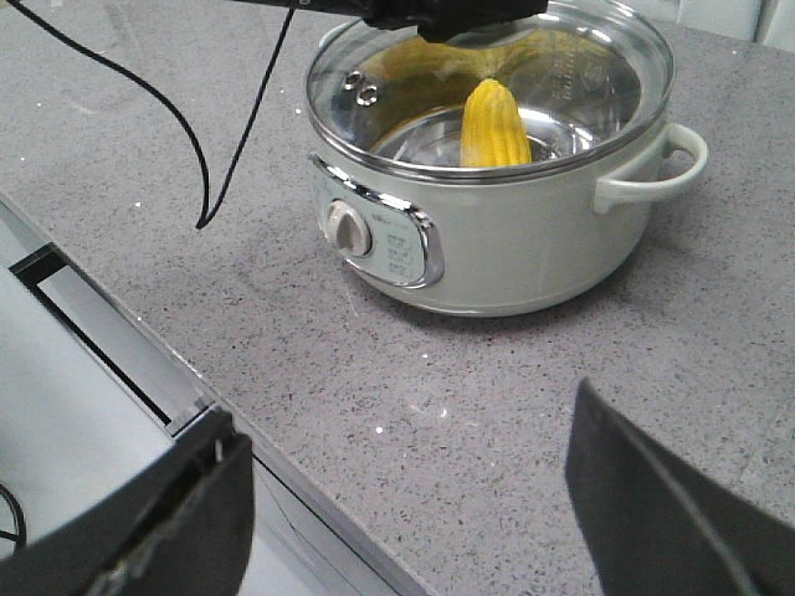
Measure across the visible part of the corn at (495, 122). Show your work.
True span ≈ 4.3 cm
Opposite edges: (462, 122), (521, 122)
Apparent span = 521 − 462 = 59 px
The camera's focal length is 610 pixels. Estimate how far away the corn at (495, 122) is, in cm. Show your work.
Distance = focal length × true span ÷ apparent span = 610 × 4.3 ÷ 59 = 44.5 cm
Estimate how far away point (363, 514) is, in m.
0.351
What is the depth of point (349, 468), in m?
0.371
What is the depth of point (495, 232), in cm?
35.4
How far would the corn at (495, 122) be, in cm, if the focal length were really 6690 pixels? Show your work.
Distance = focal length × true span ÷ apparent span = 6690 × 4.3 ÷ 59 = 487.6 cm
